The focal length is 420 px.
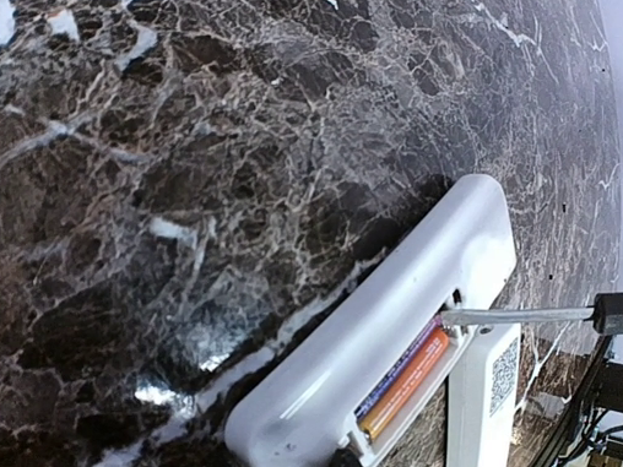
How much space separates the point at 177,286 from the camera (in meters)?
0.087

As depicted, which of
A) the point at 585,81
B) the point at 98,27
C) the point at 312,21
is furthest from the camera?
the point at 585,81

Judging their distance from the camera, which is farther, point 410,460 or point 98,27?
point 410,460

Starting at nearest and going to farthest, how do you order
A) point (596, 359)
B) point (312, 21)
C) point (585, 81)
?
point (312, 21), point (585, 81), point (596, 359)

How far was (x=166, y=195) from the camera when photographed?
0.084m

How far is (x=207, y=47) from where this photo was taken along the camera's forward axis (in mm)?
88

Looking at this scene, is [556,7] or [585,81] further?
[585,81]

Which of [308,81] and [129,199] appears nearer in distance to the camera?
[129,199]

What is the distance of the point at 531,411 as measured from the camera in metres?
0.268

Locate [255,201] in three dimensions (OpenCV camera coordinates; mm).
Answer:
(-13, -8, 99)

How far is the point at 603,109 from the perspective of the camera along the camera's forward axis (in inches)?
15.98

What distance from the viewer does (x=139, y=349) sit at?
0.267 ft

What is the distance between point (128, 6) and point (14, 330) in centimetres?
7.0

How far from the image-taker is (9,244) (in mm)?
63

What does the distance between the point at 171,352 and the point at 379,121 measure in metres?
0.090

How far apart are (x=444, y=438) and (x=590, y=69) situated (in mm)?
399

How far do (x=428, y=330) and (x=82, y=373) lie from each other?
94 millimetres

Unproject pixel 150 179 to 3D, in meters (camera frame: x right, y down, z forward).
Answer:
(-0.033, -0.011, 0.081)

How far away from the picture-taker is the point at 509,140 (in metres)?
0.196

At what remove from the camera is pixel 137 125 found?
0.079m

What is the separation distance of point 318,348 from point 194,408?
0.033m

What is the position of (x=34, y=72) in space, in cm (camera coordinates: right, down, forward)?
(-5.1, -3.1, 6.3)

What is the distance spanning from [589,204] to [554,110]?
0.438 feet
